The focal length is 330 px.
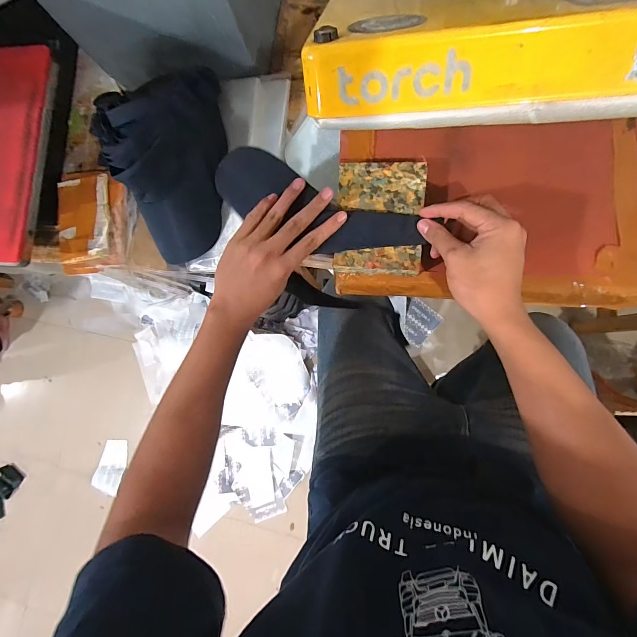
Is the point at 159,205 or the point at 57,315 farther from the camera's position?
the point at 57,315

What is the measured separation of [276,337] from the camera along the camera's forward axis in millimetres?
1286

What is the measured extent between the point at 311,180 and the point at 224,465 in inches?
44.29

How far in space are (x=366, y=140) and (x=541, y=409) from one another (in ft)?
1.271

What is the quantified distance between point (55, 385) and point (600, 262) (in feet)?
6.168

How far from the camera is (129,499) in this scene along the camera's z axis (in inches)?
13.61

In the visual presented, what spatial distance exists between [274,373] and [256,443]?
0.924ft

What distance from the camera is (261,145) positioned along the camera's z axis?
58.3cm

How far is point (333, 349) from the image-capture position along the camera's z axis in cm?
59.5

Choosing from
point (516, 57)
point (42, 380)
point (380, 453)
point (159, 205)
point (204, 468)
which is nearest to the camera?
point (516, 57)

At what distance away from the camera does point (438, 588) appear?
0.815ft

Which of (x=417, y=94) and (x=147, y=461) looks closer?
(x=417, y=94)

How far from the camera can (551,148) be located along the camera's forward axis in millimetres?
424

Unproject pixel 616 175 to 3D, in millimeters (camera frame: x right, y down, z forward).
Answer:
(362, -173, 406)

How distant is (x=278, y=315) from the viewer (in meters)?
1.264

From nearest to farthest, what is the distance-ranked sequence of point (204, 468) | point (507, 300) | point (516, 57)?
point (516, 57)
point (507, 300)
point (204, 468)

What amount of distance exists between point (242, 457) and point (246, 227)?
3.701 ft

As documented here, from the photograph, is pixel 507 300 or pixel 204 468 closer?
pixel 507 300

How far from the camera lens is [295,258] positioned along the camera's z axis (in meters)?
0.395

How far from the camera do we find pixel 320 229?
1.311ft

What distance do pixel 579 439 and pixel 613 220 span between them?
10.68 inches

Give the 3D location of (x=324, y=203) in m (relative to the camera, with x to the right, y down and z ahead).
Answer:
(0.007, -0.137, 0.400)

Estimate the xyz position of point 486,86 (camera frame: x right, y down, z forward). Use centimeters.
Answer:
(8.9, -12.3, 17.7)
